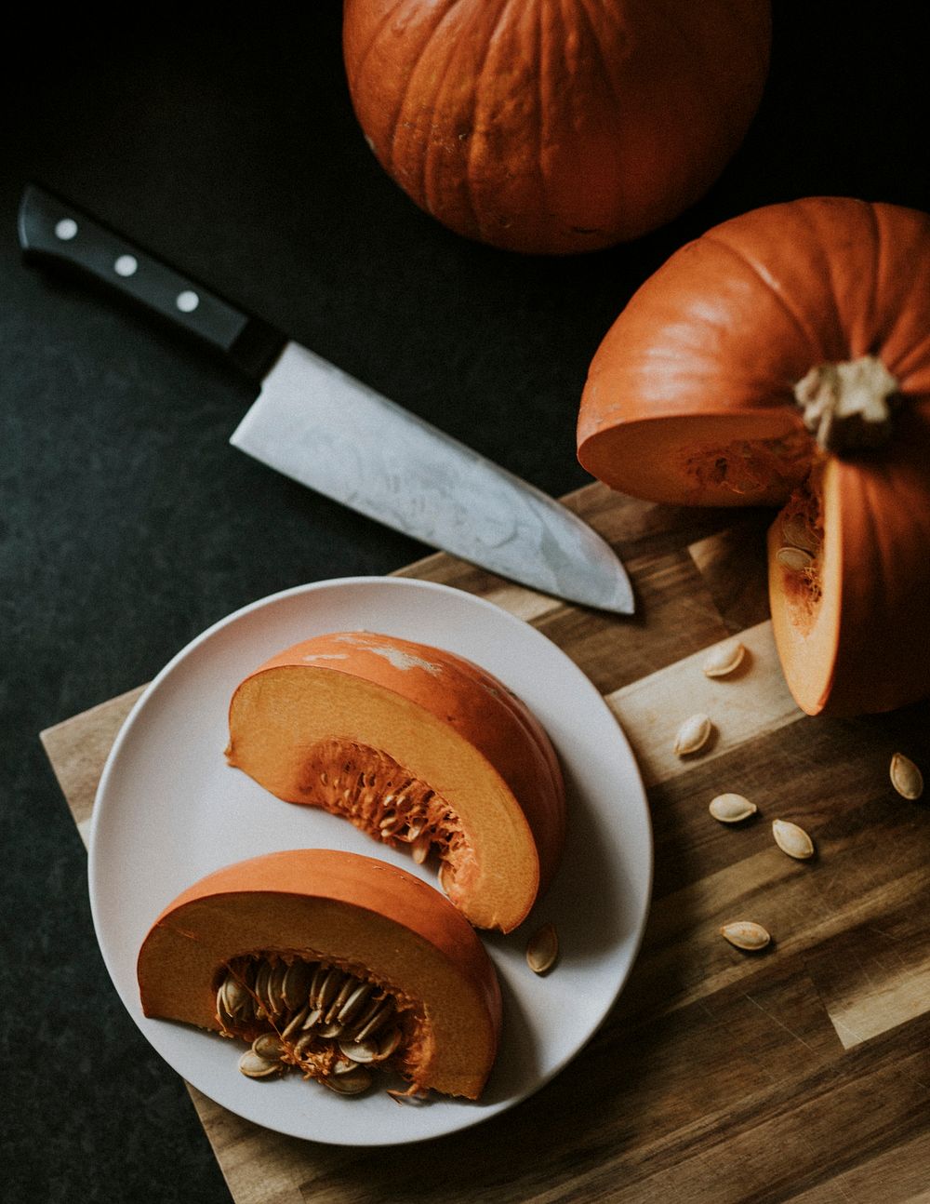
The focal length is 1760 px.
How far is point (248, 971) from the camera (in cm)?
67.8
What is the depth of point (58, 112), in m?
0.791
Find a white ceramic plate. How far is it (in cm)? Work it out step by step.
Position in the image: (238, 822)
Opposite edges: (103, 774), (643, 924)
Size in pixels = √((643 - 103)² + (924 - 774)²) = 560 px
True size ≈ 22.8 cm
Distance from the camera = focal length · true size / size in pixels = 1760 · 22.8 / 560 = 71.7 cm
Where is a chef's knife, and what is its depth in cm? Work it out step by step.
Position in the image: (347, 426)
Opposite edges: (19, 209), (631, 609)
Size in pixels = √((631 - 19)² + (609 - 209)²) = 731 px
True size ≈ 30.5 cm
Distance from the camera = focal length · true size / size in pixels = 1760 · 30.5 / 731 = 73.4 cm
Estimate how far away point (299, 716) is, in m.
0.665
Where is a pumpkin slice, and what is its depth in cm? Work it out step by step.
Position in the image: (311, 943)
Opposite edges: (152, 929), (498, 1015)
Size in pixels = √((498 - 152)² + (1015 - 929)²) = 357 px
True size ≈ 13.4 cm
Distance from the camera = focal length · true size / size in pixels = 1760 · 13.4 / 357 = 66.1 cm
